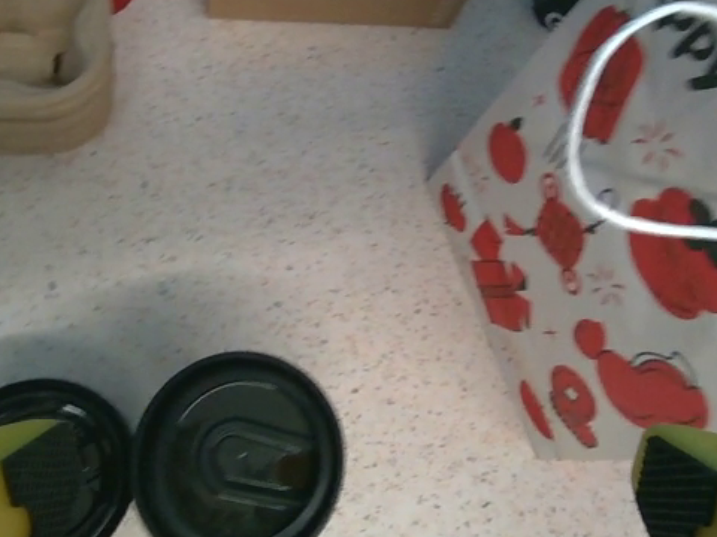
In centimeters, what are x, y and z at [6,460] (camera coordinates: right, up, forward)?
(-4.6, -2.5, 7.6)

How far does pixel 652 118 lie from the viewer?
23.6 centimetres

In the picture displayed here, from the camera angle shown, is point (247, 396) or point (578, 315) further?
point (578, 315)

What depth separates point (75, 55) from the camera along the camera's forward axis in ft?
1.015

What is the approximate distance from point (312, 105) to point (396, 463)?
0.849 ft

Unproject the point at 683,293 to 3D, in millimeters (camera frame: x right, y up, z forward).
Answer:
(140, -10, 253)

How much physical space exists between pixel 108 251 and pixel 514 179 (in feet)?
0.824

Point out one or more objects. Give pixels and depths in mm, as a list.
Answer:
- red-printed paper bag (644, 225): 195 mm

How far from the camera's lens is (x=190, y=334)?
0.359m

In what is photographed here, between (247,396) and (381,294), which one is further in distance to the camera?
(381,294)

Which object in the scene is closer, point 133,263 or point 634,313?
point 634,313

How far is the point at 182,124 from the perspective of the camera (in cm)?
39.7

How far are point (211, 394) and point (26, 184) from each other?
0.217 metres

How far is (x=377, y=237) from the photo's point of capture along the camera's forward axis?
0.414m

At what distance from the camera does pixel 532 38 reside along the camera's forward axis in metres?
0.516

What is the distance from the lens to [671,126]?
229 mm

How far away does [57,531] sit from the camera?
0.090m

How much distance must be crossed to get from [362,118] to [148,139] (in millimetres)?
157
